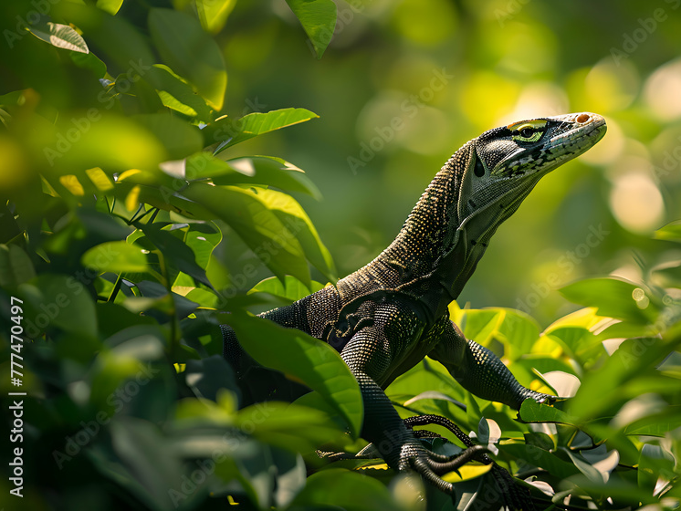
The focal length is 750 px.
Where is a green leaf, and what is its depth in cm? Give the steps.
Pixel: (300, 361)
Endpoints: (220, 314), (362, 405)
Span in the image = √((362 - 220)² + (405 - 314)²) = 169 px
Actual span ≈ 9.0 cm
Depth = focal length · actual span / span in the image = 750 · 9.0 / 169 = 39.9 cm
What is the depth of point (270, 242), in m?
0.414
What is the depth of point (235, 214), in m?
0.409
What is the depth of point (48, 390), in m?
0.372
